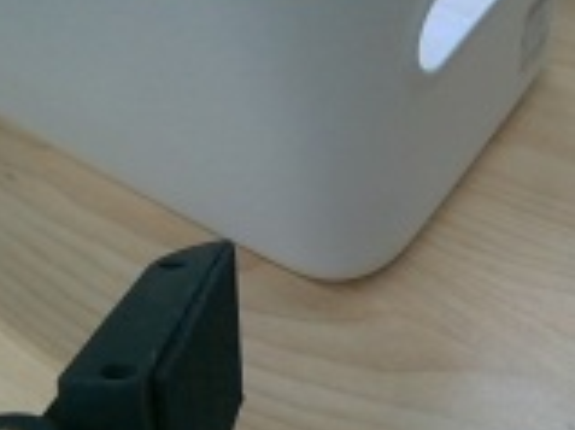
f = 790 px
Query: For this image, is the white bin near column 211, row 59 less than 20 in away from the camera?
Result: yes
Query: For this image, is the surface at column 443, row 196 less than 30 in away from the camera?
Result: yes
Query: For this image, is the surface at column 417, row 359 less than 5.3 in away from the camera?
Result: no
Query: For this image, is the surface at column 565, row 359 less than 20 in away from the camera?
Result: yes
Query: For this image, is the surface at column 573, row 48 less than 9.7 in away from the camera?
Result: no
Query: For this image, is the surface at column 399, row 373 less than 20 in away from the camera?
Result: yes
